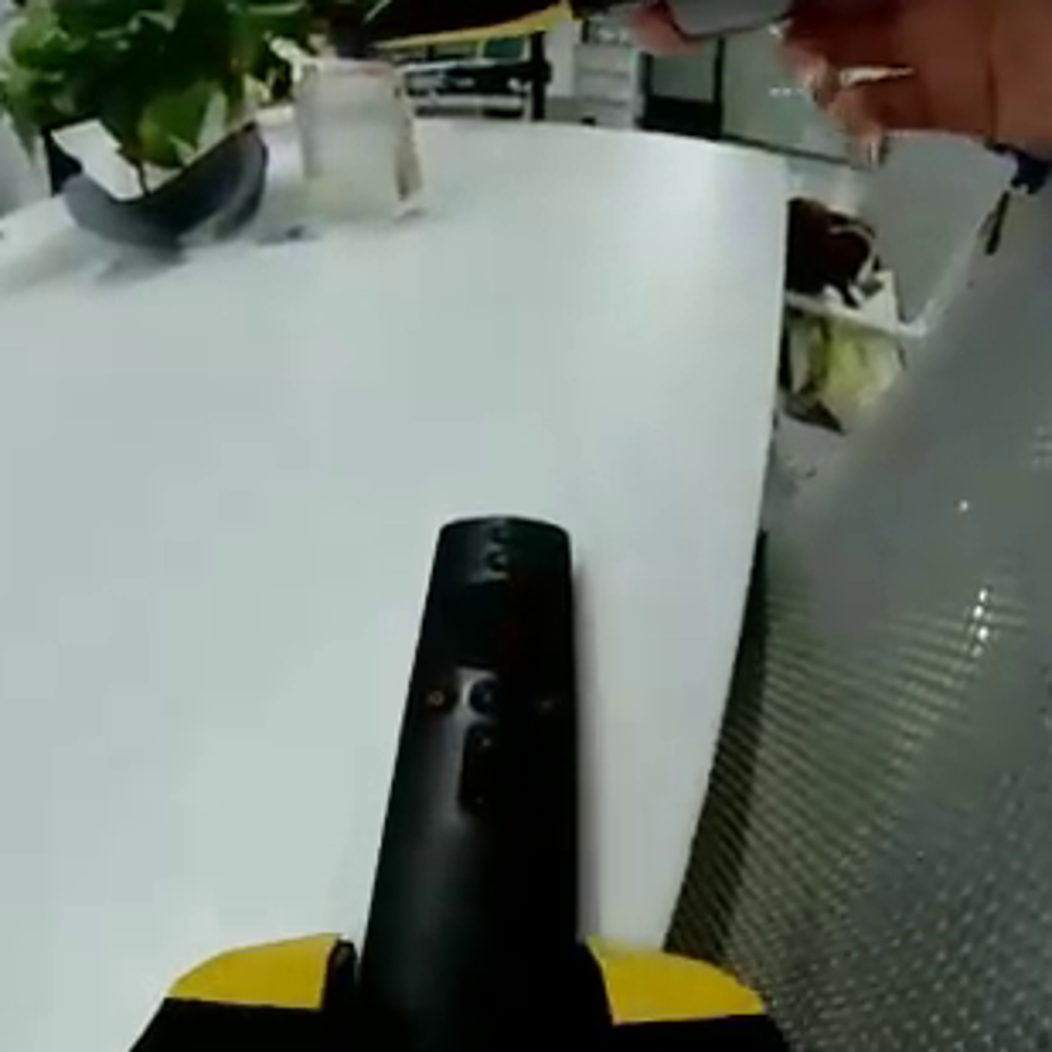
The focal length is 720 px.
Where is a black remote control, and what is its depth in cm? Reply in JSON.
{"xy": [461, 1002], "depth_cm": 9.8}
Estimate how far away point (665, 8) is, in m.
0.136
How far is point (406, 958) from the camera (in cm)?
10.4
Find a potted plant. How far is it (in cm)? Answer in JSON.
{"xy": [144, 73], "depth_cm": 43.4}
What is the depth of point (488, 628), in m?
0.143
